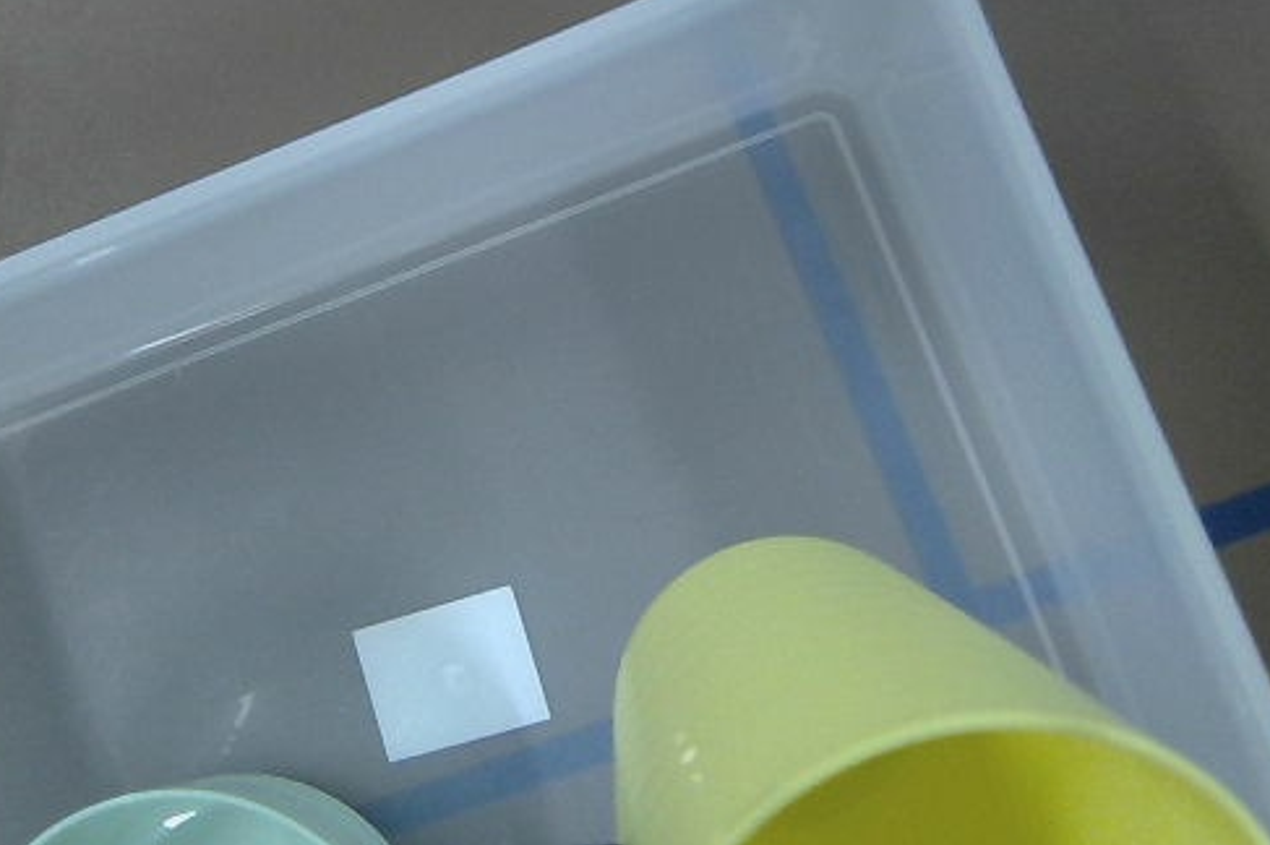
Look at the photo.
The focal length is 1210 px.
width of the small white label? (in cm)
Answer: Looks like 4.4 cm.
